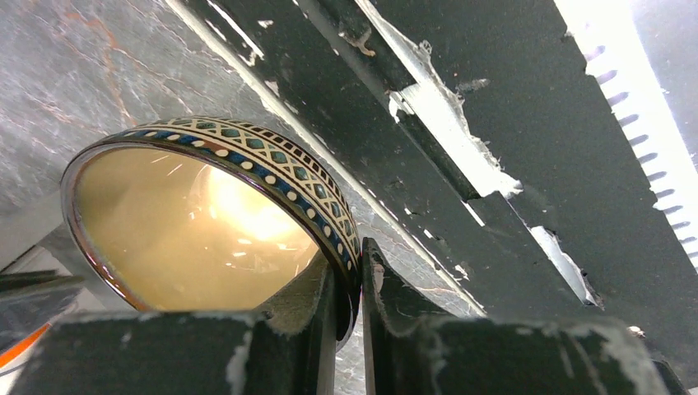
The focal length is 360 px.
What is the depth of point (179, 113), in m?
0.19
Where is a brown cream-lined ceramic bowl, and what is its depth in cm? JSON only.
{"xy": [204, 207], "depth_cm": 16.7}
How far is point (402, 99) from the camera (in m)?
0.16
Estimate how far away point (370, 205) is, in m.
0.20
